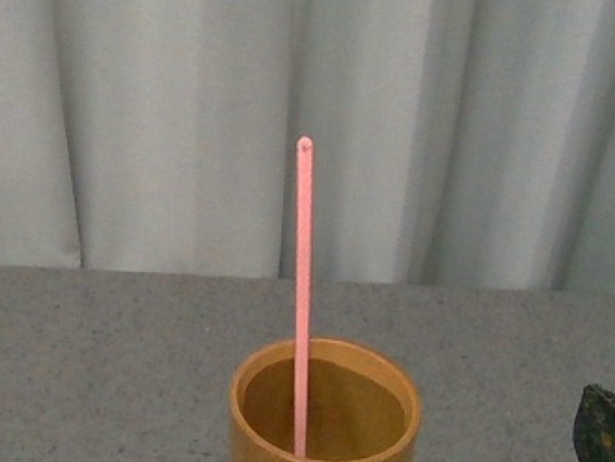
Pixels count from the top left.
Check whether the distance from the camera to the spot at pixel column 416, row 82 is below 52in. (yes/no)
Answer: Yes
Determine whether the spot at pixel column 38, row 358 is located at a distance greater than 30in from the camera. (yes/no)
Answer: No
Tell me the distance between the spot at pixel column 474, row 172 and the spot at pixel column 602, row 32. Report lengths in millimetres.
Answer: 146
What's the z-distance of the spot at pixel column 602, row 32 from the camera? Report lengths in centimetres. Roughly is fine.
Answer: 57
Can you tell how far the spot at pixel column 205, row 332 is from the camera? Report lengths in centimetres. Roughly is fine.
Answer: 57
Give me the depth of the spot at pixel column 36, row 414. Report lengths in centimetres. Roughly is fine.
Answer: 47
